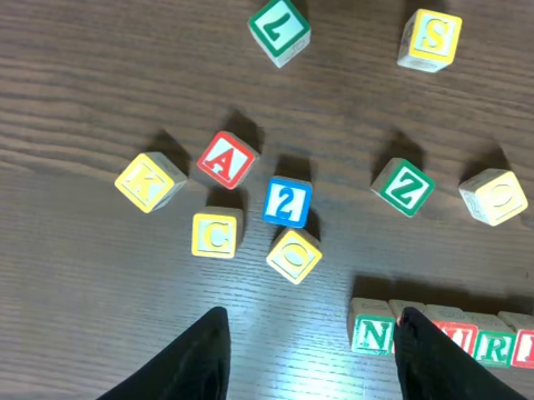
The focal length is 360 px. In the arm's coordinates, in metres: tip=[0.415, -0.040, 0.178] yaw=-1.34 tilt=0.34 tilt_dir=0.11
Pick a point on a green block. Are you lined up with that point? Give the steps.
Green block: pixel (404, 187)
Spot straight below the gripper: (298, 223)
Offset right in the image ≈ 0.072 m
Offset up in the image ≈ 0.025 m
Image right, in the arm's axes = (cos(yaw), sin(yaw)) = (cos(-1.34), sin(-1.34)) = (0.229, -0.973)
Image up, in the arm's axes = (-sin(yaw), cos(yaw)) = (0.973, 0.229)
Move = offset right × image right + offset up × image up = 0.072 × (0.229, -0.973) + 0.025 × (0.973, 0.229) = (0.041, -0.064) m
Target = tip + move = (0.415, -0.040) + (0.041, -0.064) = (0.456, -0.104) m
Distance to move = √(0.041² + (-0.064)²) = 0.076 m
Lined up (within 0.02 m)? 0.076 ≥ 0.02, so no
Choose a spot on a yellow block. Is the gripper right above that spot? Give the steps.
Yellow block: pixel (214, 237)
Spot straight below the gripper: (298, 223)
Offset right in the image ≈ -0.058 m
Offset up in the image ≈ -0.010 m
Image right, in the arm's axes = (cos(yaw), sin(yaw)) = (cos(-1.34), sin(-1.34)) = (0.229, -0.973)
Image up, in the arm's axes = (-sin(yaw), cos(yaw)) = (0.973, 0.229)
Move = offset right × image right + offset up × image up = -0.058 × (0.229, -0.973) + (-0.010) × (0.973, 0.229) = (-0.023, 0.054) m
Target = tip + move = (0.415, -0.040) + (-0.023, 0.054) = (0.392, 0.014) m
Distance to move = √((-0.023)² + 0.054²) = 0.059 m
Lined up (within 0.02 m)? 0.059 ≥ 0.02, so no
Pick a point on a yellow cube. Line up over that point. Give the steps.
Yellow cube: pixel (296, 255)
Spot straight below the gripper: (298, 223)
Offset right in the image ≈ -0.001 m
Offset up in the image ≈ -0.022 m
Image right, in the arm's axes = (cos(yaw), sin(yaw)) = (cos(-1.34), sin(-1.34)) = (0.229, -0.973)
Image up, in the arm's axes = (-sin(yaw), cos(yaw)) = (0.973, 0.229)
Move = offset right × image right + offset up × image up = -0.001 × (0.229, -0.973) + (-0.022) × (0.973, 0.229) = (-0.022, -0.004) m
Target = tip + move = (0.415, -0.040) + (-0.022, -0.004) = (0.393, -0.044) m
Distance to move = √((-0.022)² + (-0.004)²) = 0.022 m
Lined up before moving (within 0.02 m)? 0.022 ≥ 0.02, so no
